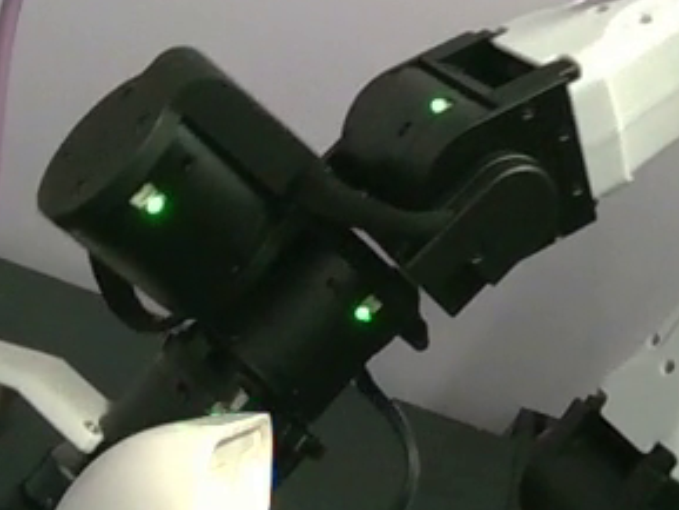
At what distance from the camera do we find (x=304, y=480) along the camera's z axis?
25.57 inches

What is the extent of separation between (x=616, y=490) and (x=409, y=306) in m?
0.167

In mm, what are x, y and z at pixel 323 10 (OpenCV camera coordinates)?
(-13, -185, 765)

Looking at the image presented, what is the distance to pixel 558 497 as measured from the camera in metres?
0.470

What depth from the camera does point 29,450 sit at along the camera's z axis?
1.977 feet

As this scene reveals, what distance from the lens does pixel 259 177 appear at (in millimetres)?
307

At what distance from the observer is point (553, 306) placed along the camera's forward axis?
2.604 feet

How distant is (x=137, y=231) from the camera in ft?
0.971

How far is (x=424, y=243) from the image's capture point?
1.031ft

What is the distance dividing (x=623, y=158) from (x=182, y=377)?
0.546 ft

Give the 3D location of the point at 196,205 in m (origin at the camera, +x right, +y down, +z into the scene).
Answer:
(-0.042, -0.015, 0.300)

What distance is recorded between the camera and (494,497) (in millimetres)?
691

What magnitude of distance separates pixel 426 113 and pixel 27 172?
600mm

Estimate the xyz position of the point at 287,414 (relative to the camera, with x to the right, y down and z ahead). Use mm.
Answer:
(-17, 52, 340)

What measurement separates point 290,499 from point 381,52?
334 mm

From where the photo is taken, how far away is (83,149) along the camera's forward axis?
314 mm

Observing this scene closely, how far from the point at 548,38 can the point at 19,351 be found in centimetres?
21.1

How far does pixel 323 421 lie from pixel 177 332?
392mm
